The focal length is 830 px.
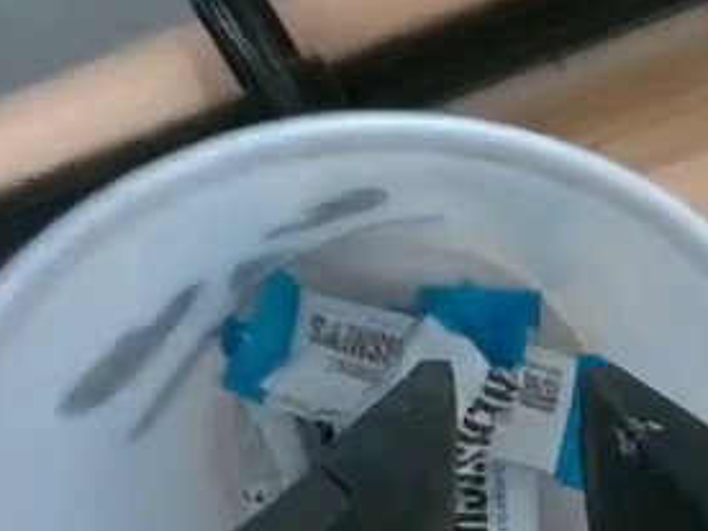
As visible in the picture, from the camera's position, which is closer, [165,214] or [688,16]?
[165,214]

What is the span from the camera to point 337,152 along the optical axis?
4.68 inches

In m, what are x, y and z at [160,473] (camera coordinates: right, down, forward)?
(-0.044, 0.048, 0.200)

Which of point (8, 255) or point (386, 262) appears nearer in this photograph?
point (386, 262)

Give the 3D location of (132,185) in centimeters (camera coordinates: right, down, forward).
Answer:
(-3.0, -1.1, 11.9)

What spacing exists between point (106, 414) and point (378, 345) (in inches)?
2.31

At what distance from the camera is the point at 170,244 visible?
13.6 cm

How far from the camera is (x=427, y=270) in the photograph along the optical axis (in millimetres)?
199

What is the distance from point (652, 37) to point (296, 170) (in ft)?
0.47

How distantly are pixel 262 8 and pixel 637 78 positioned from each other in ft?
0.34

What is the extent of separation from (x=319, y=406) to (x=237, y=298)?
0.03m

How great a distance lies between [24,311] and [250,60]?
9.3cm

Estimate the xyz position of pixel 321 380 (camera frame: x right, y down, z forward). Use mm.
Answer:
(-7, 26, 193)

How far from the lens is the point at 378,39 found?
0.712 ft

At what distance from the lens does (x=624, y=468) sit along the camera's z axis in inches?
3.11

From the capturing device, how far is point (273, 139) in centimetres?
11.8

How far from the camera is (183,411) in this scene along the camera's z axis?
20.6 centimetres

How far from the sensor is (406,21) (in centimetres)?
21.7

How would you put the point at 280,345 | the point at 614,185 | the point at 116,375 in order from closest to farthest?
the point at 614,185 → the point at 116,375 → the point at 280,345

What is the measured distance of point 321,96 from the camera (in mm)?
210

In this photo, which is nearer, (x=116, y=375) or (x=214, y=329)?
(x=116, y=375)

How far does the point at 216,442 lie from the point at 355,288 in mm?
54

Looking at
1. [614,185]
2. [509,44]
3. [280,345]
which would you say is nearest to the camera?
[614,185]
